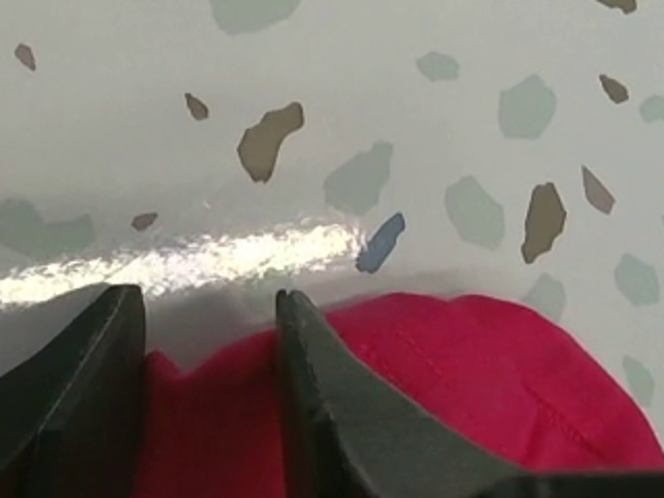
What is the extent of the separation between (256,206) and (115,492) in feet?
0.227

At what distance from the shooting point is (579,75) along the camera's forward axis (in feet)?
0.687

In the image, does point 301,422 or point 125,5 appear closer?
point 301,422

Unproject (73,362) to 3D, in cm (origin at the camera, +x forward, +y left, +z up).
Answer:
(10.2, 3.3, -1.4)

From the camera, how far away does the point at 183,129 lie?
158 millimetres

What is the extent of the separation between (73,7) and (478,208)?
10.1 centimetres

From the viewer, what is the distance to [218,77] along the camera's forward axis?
0.532 feet

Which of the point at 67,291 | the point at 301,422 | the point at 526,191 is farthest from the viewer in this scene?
the point at 526,191

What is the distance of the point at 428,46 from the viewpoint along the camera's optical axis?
0.188 m

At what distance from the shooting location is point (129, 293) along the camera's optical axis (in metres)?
0.136

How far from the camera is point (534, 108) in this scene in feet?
0.662

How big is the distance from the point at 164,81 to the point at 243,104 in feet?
0.057

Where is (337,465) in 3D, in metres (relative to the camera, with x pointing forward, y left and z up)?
(0.076, 0.000, -0.019)

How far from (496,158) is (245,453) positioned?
0.304 ft

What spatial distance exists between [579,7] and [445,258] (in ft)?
0.259

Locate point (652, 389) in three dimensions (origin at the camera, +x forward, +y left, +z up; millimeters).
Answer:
(216, -80, -35)

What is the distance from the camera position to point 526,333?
0.589 feet

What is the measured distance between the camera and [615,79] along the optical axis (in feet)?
0.707

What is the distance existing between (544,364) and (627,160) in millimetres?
67

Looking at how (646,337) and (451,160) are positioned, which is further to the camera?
(646,337)

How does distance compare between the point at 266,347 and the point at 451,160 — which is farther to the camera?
the point at 451,160

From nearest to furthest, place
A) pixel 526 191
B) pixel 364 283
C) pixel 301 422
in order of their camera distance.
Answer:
pixel 301 422 < pixel 364 283 < pixel 526 191

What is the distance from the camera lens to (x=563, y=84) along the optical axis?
0.678 feet
